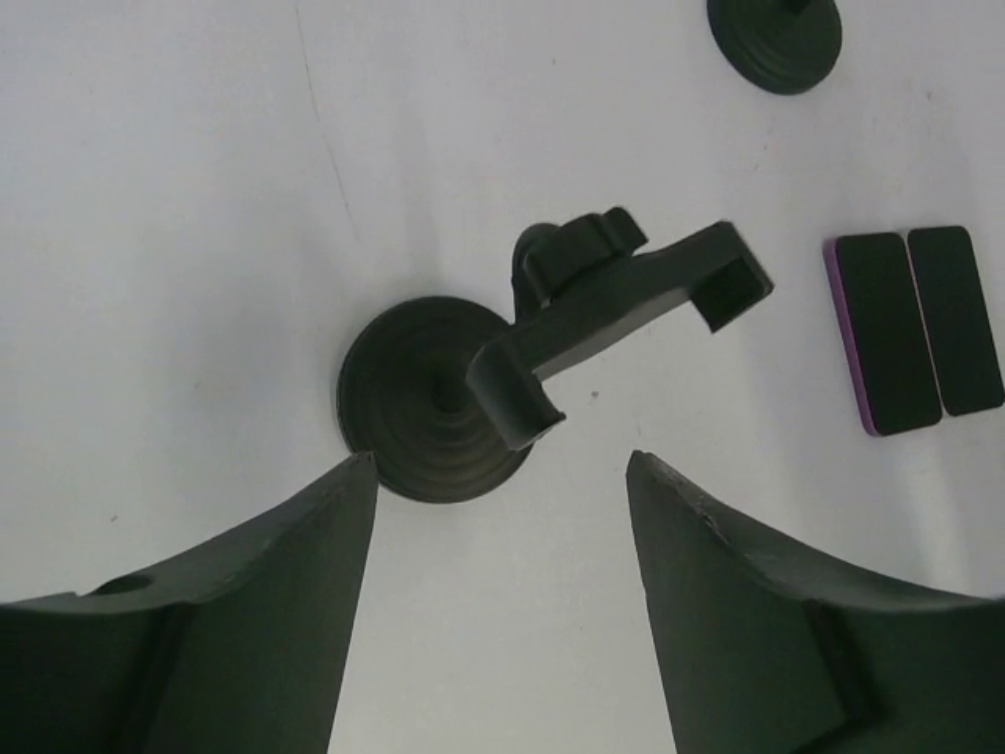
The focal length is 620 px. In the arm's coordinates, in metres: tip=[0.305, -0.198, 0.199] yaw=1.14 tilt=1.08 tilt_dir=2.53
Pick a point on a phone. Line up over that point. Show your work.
Phone: at (881, 322)
Going straight down, the gripper lands at: (500, 454)
Offset right in the picture ~ 0.344 m
Offset up in the picture ~ 0.106 m
Picture right, in the arm's axes = (cos(yaw), sin(yaw)) = (cos(1.14), sin(1.14)) = (0.418, 0.909)
Picture up, in the arm's axes = (-sin(yaw), cos(yaw)) = (-0.909, 0.418)
Move = offset right * picture right + offset up * picture up = 0.344 * (0.418, 0.909) + 0.106 * (-0.909, 0.418) = (0.047, 0.357) m
Goal = tip + move = (0.305, -0.198) + (0.047, 0.357) = (0.352, 0.159) m
Distance to move = sqrt(0.047**2 + 0.357**2) = 0.360 m
Lined up before the move (within 0.02 m)? 0.360 >= 0.02, so no
